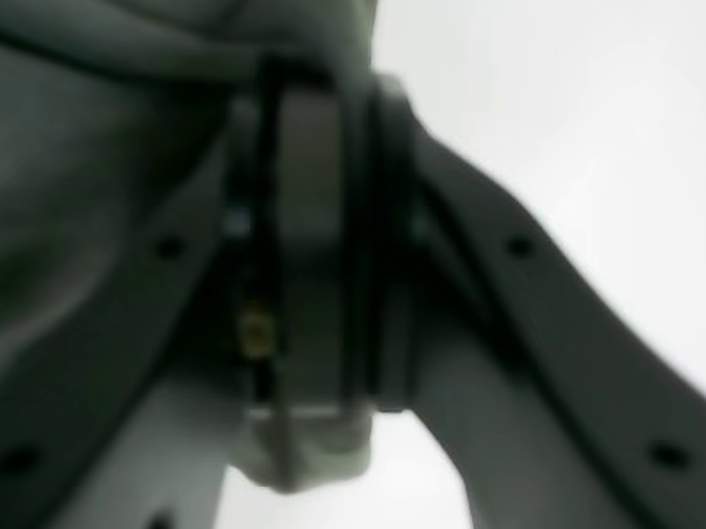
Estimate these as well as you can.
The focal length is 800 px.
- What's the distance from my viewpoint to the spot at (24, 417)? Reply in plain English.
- The spot at (24, 417) appears at a camera distance of 2.5 inches.
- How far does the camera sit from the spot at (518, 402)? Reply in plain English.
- From the lens, the spot at (518, 402) is about 2.9 inches away.
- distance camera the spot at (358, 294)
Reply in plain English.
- The estimated depth of the spot at (358, 294) from the camera is 4.0 inches.
